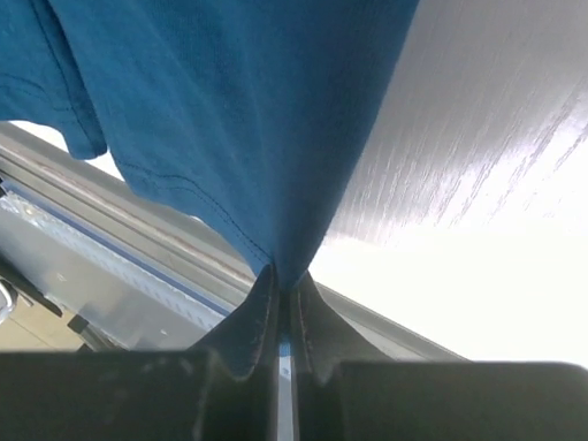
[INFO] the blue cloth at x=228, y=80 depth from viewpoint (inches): 5.0
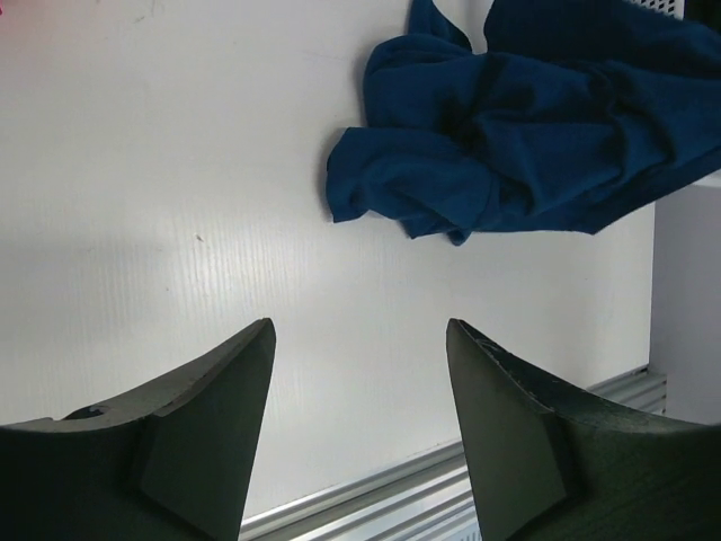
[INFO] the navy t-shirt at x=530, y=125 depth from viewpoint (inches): 16.8
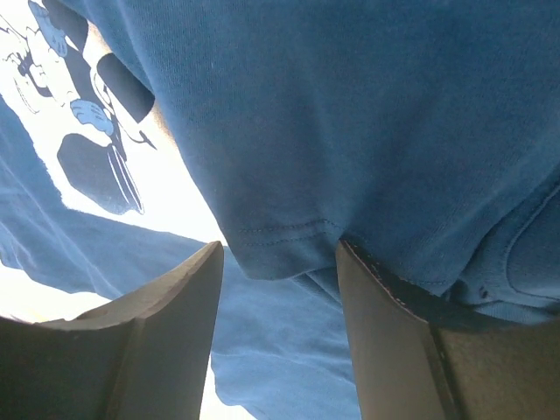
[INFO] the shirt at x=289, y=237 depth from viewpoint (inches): 5.9
